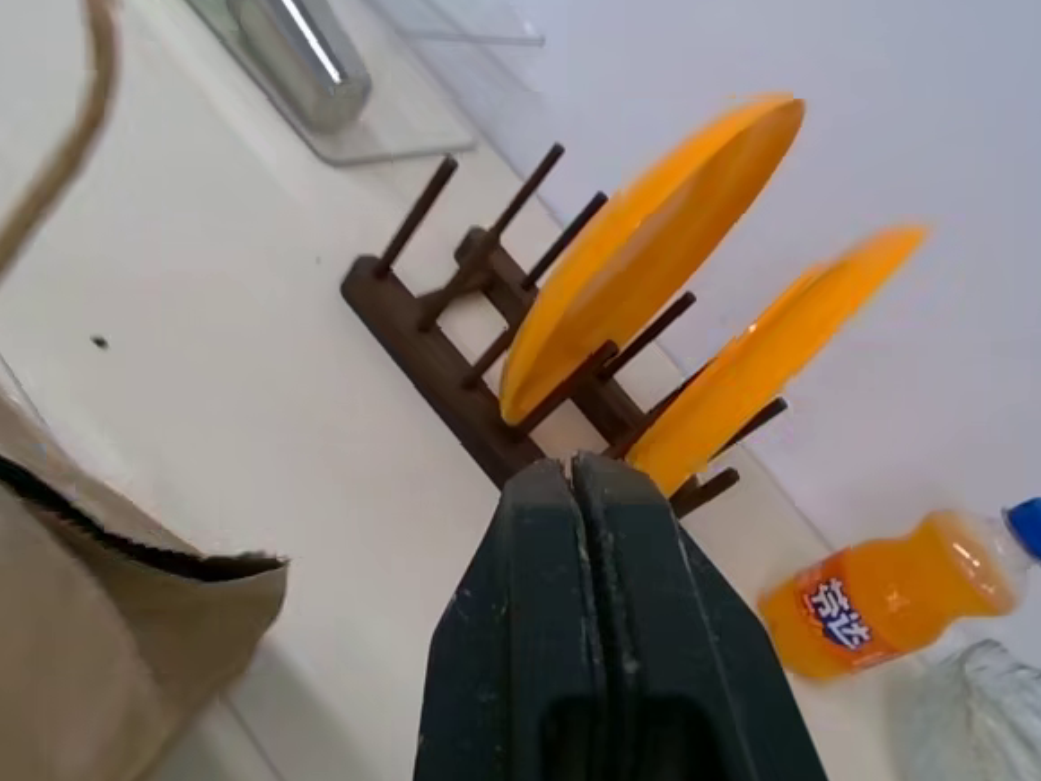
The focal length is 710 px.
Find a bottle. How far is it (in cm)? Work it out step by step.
Position in the image: (878, 598)
Edges: (904, 537), (941, 631)
Size in the image = sqrt((941 - 904)^2 + (631 - 537)^2) = 101 px
Actual size ≈ 4.7 cm
Depth = focal length * actual size / size in the image = 710 * 4.7 / 101 = 33.0 cm
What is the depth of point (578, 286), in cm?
26.1
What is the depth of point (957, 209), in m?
0.425
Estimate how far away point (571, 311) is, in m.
0.277
